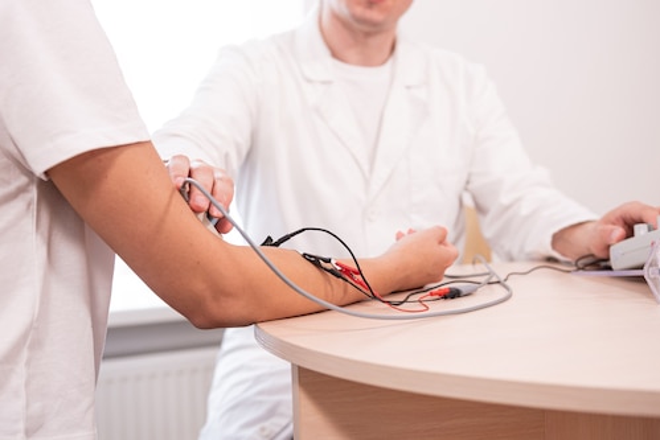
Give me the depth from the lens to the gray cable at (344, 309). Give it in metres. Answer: The gray cable at (344, 309) sits 1.398m from the camera.
